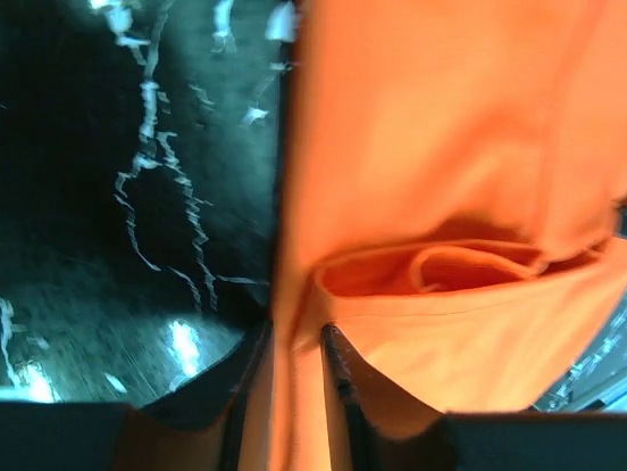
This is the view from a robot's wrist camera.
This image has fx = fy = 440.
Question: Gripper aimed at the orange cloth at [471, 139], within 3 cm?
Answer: no

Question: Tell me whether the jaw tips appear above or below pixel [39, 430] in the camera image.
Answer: above

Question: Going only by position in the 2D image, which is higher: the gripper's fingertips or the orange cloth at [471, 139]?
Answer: the orange cloth at [471, 139]

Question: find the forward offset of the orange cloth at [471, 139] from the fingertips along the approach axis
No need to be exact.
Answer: approx. 5 cm

